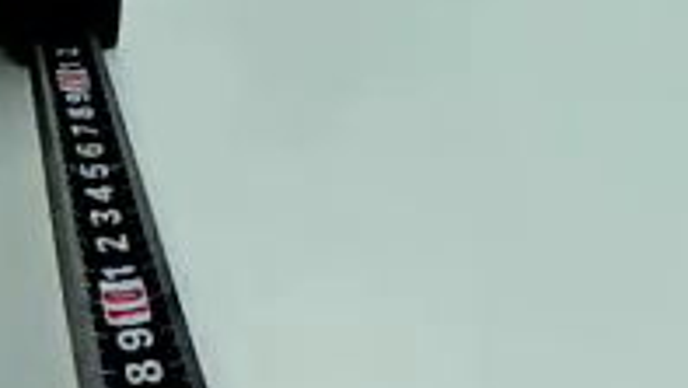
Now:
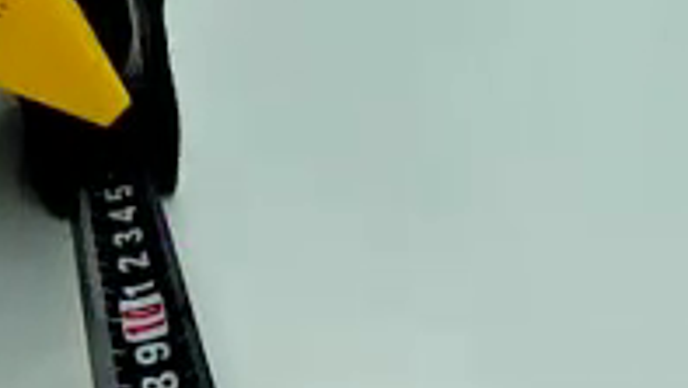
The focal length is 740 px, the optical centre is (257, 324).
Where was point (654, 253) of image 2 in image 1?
[518, 108]
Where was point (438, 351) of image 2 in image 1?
[313, 167]
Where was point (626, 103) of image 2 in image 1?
[514, 2]
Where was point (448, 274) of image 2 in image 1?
[329, 115]
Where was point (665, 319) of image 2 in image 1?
[520, 155]
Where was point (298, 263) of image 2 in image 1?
[204, 107]
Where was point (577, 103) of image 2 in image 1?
[467, 0]
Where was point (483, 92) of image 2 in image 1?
out of view
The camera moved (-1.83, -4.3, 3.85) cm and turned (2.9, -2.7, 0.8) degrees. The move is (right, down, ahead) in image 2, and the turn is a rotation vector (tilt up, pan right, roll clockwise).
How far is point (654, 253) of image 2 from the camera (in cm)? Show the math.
Match in image 1: (518, 108)
Lens distortion: too large to triangulate
Depth: about 19.9 cm
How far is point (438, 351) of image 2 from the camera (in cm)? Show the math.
Match in image 1: (313, 167)
Lens distortion: small
With the camera's turn undone = (313, 167) rotated by (-2.9, 2.7, -0.8) degrees = (346, 204)
Parallax in y = 204 - 351 = -147 px
Pixels from centre = 204 - 324 = -120 px
Depth = (focal length * move down - pixels from centre * move ahead) / parallax = (740 * (-4.3) - (-120) * 3.85) / (-147) = (-3182 - (-462)) / (-147) = -2720 / (-147) = 18.5 cm
